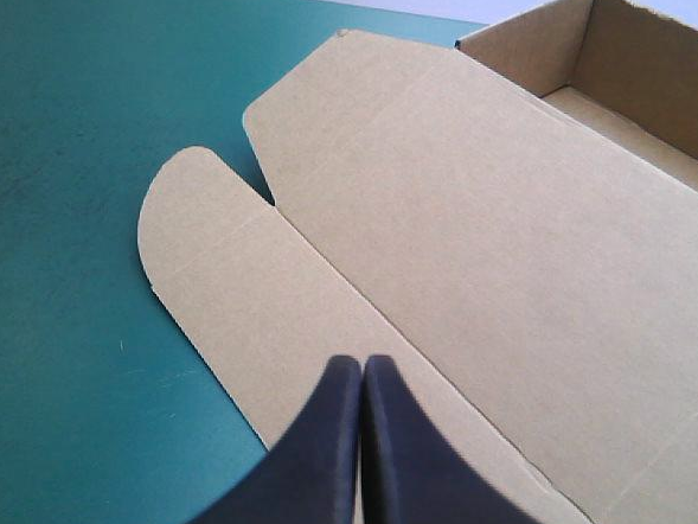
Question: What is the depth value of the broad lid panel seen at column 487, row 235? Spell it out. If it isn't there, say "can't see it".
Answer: three hundred sixty-six millimetres

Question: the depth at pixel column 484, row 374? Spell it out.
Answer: three hundred thirty-two millimetres

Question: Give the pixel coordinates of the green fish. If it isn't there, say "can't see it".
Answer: can't see it

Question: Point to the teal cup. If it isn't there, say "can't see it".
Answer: can't see it

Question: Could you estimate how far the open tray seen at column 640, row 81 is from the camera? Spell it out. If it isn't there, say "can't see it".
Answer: five hundred twenty-three millimetres

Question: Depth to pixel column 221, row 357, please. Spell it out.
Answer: three hundred fifty-eight millimetres

